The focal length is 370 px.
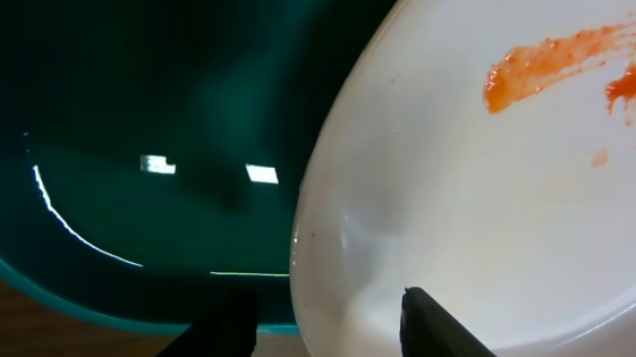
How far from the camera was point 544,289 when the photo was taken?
0.132 meters

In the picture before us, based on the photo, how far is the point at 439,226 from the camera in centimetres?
10.6

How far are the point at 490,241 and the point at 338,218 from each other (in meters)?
0.053

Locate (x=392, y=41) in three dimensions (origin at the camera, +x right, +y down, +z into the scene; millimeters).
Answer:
(16, -30, 79)

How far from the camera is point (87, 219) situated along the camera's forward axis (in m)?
0.103

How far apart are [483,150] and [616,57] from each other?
1.57 inches

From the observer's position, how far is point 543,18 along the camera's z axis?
0.082 m

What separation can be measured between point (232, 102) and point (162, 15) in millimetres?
24

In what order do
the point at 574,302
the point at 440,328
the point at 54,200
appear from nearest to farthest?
the point at 440,328 < the point at 54,200 < the point at 574,302

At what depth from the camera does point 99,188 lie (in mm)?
100

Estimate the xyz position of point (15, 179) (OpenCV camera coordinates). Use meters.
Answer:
(-0.072, 0.000, 0.089)

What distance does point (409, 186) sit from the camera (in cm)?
9.8

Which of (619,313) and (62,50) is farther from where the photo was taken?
(619,313)

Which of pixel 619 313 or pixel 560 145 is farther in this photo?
pixel 619 313

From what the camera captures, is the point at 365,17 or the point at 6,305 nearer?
the point at 365,17

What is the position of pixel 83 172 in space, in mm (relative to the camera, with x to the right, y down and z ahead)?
(-61, -2, 96)

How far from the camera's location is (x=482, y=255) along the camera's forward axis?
0.116m

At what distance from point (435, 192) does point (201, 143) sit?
0.212 feet

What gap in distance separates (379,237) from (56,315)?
4.41 inches

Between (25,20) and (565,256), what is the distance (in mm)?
167

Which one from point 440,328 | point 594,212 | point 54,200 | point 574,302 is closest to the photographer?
point 440,328

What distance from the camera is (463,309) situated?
0.122 meters

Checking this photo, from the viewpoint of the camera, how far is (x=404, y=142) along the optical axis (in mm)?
92
